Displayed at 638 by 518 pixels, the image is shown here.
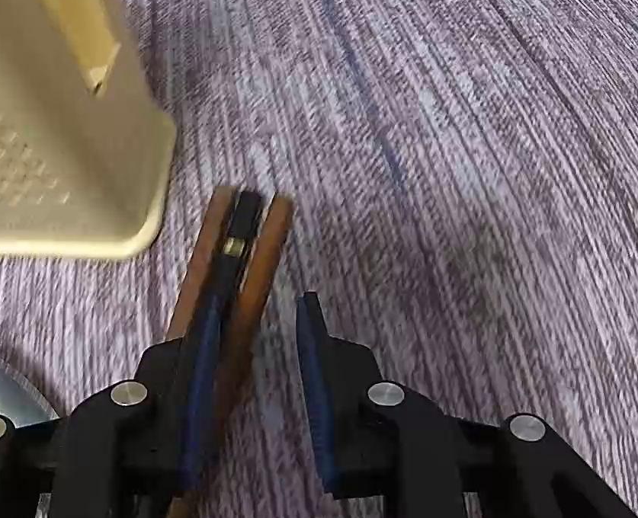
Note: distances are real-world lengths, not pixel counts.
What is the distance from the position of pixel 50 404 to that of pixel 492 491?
0.13 meters

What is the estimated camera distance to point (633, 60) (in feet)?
0.60

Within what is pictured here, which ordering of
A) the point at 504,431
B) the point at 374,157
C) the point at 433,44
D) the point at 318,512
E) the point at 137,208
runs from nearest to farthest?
the point at 504,431 → the point at 318,512 → the point at 137,208 → the point at 374,157 → the point at 433,44

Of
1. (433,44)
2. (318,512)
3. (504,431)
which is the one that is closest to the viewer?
(504,431)

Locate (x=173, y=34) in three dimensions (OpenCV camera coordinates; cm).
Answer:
(-6.7, -10.5, 19.4)

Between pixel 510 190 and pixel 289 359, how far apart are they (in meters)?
0.09

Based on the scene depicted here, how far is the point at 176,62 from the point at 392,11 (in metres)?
0.10

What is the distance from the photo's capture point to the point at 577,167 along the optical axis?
0.516ft

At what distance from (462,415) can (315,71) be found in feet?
0.46

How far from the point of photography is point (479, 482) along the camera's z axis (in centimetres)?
7.1

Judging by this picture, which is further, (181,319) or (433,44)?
(433,44)

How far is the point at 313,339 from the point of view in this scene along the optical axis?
100 millimetres

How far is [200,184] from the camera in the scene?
16.0cm

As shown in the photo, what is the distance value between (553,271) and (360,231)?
67 millimetres

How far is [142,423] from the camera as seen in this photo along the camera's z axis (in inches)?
2.86

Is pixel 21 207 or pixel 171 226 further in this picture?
pixel 171 226

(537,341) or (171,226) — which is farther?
(171,226)

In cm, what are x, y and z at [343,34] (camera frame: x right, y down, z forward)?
(1.3, -9.8, 19.1)

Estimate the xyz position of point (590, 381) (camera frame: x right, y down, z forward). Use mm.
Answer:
(86, 41, 127)

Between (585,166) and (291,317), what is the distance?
0.403 feet

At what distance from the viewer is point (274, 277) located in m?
0.14

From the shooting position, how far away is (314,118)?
0.556 ft

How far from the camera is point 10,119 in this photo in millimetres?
83
